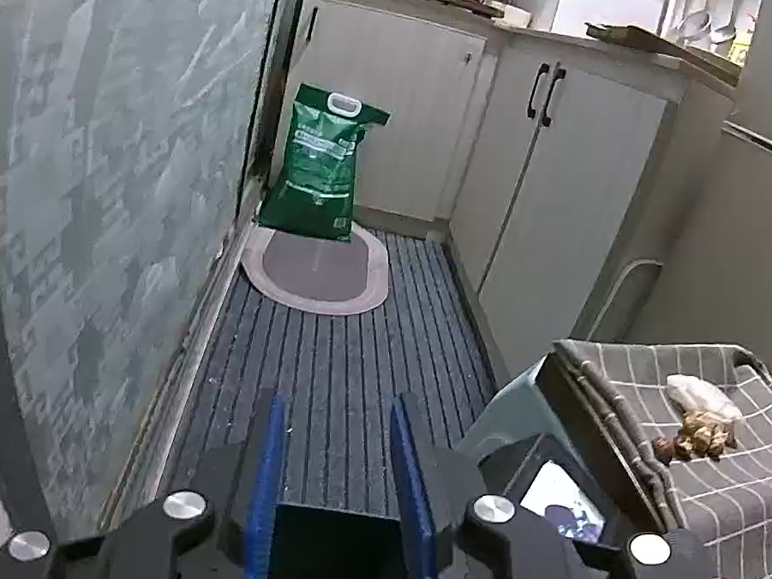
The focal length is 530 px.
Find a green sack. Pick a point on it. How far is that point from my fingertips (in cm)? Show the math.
Where the fingertips would meet: at (334, 411), depth ≈ 13.1 cm
Green sack: at (314, 191), depth ≈ 146.3 cm
Ahead = object depth - fingertip depth = 146.3 - 13.1 = 133.2 cm
Right of the fingertips ≈ -6.0 cm
Down from the fingertips ≈ -26.6 cm
Total distance = sqrt(ahead^2 + right^2 + down^2) = sqrt(133.2^2 + (-6.0)^2 + (-26.6)^2) = 136.0 cm
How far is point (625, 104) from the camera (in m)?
0.73
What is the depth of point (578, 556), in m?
0.07
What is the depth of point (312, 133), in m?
1.44
